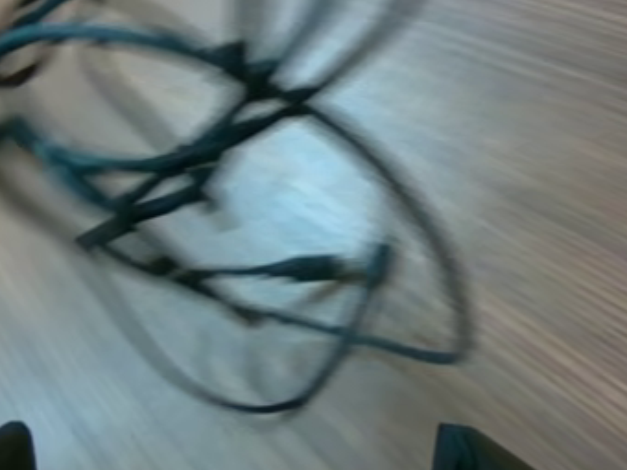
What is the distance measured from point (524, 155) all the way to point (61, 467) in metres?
0.27

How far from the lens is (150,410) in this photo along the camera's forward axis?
290mm

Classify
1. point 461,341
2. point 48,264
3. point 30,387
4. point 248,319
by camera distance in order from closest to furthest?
point 461,341, point 248,319, point 30,387, point 48,264

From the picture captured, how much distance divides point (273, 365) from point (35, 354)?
156mm

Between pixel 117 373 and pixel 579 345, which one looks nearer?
pixel 579 345

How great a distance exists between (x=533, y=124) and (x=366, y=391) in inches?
5.16

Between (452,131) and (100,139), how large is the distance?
0.22 metres

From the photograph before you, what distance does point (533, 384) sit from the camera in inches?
9.01

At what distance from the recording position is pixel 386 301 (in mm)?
261

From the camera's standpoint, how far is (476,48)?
28.2 cm

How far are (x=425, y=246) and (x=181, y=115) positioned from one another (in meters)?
0.17

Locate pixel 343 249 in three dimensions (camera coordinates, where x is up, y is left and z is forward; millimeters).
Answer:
(-7, -13, 276)

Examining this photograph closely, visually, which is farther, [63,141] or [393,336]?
[63,141]

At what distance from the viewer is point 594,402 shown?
0.22 meters

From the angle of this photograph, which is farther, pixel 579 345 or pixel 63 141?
pixel 63 141

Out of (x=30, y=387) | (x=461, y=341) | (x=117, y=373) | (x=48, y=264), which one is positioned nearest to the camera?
(x=461, y=341)

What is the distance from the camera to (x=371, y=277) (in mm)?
267

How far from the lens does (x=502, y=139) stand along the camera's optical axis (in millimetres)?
264

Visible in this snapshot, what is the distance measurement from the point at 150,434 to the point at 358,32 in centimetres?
22.8

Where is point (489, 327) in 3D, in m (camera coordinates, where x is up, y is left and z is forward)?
(-0.036, -0.067, 0.241)

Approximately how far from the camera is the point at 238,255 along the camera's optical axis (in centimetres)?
29.8

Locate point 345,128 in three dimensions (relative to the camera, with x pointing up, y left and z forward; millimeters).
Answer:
(52, -15, 296)

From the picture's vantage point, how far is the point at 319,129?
30.3 centimetres
